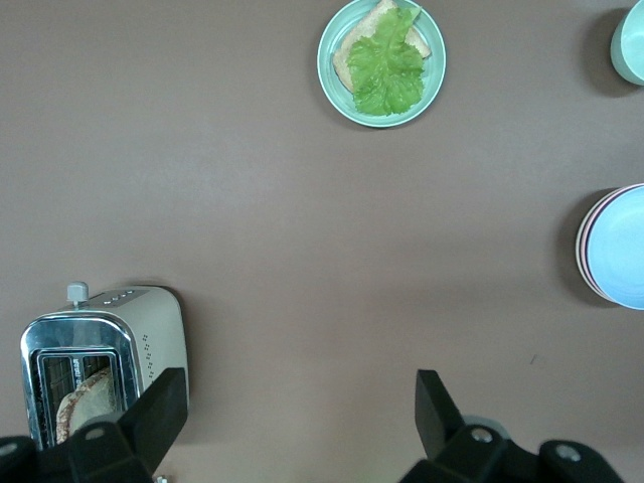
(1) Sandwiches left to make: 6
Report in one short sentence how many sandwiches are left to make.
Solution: There are 6 sandwiches left to make.
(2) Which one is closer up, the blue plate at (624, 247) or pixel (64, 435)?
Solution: pixel (64, 435)
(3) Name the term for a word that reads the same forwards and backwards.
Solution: A palindrome
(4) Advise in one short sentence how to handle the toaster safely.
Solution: Avoid touching its metal parts and slots, as they may be hot.
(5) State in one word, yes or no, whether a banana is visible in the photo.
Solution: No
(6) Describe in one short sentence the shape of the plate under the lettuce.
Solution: The plate is round.
